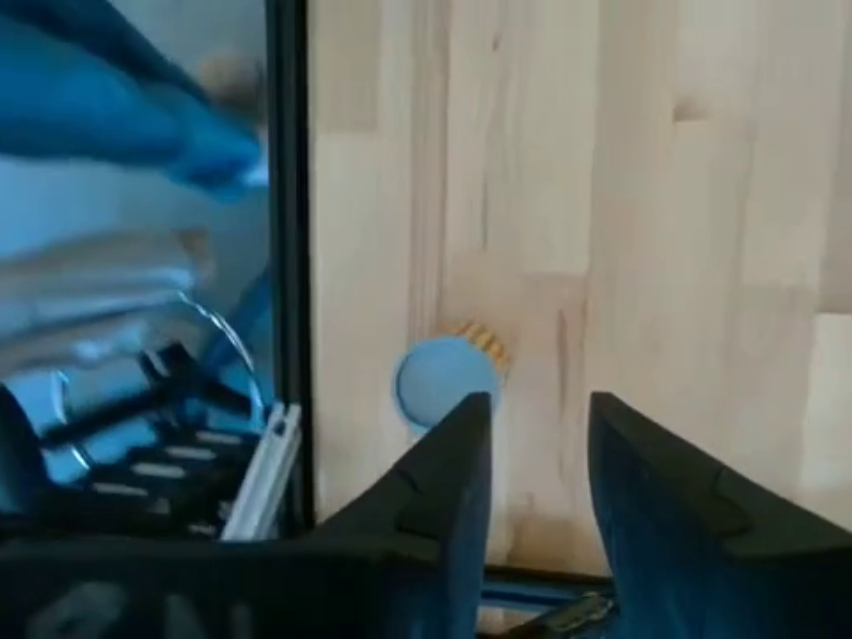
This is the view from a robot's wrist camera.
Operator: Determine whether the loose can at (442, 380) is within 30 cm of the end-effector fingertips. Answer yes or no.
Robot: yes
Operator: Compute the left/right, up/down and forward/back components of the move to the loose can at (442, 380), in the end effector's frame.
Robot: 4.1 cm left / 10.1 cm down / 21.6 cm forward
